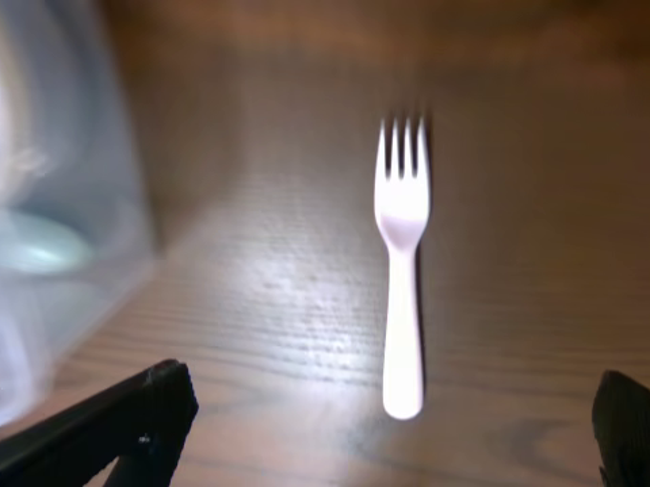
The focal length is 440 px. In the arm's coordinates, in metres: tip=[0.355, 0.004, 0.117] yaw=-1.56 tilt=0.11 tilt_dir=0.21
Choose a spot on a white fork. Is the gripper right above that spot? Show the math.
White fork: at (401, 190)
Spot straight below the gripper: (394, 235)
Offset right in the image: about 0.003 m
Offset up in the image: about 0.022 m
Image right, in the arm's axes = (cos(yaw), sin(yaw)) = (cos(-1.56), sin(-1.56)) = (0.011, -1.000)
Image up, in the arm's axes = (-sin(yaw), cos(yaw)) = (1.000, 0.011)
Move = offset right * image right + offset up * image up = 0.003 * (0.011, -1.000) + 0.022 * (1.000, 0.011) = (0.022, -0.003) m
Target = tip + move = (0.355, 0.004) + (0.022, -0.003) = (0.377, 0.001) m
Distance to move = sqrt(0.022^2 + (-0.003)^2) = 0.022 m
Lined up (within 0.02 m)? 0.022 >= 0.02, so no
